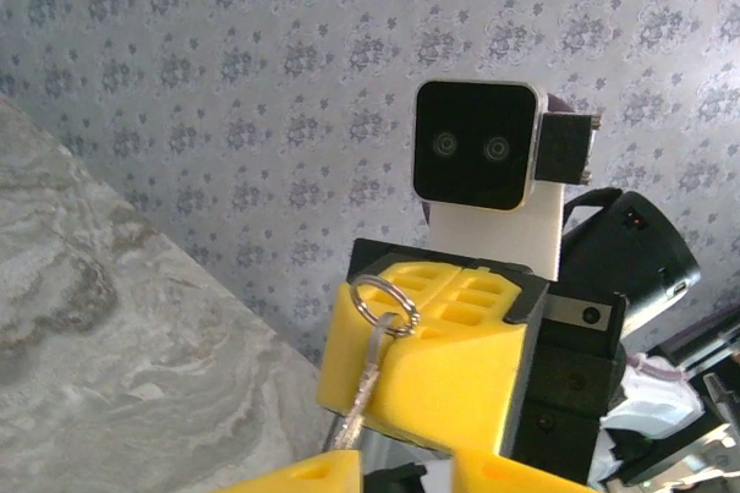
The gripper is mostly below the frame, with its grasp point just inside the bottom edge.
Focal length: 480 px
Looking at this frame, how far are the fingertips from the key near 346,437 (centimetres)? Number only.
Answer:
1.5
